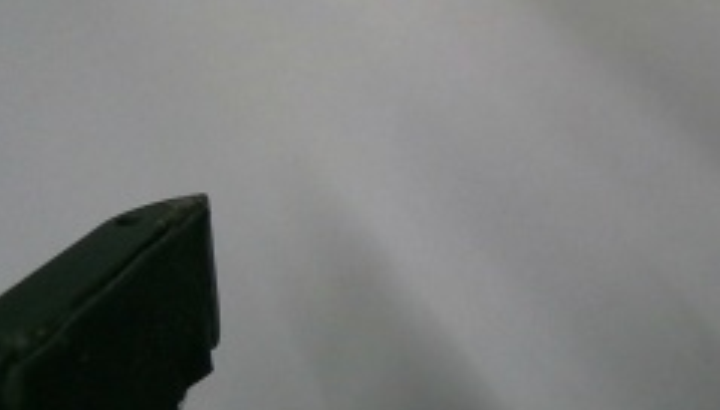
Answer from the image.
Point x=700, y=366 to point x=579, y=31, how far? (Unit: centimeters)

8 centimeters

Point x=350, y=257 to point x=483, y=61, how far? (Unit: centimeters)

6 centimeters

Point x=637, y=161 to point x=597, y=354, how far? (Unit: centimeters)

4 centimeters

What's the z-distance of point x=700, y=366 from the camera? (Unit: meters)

0.11 meters

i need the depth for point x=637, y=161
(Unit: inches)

5 inches

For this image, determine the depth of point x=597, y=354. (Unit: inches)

5 inches

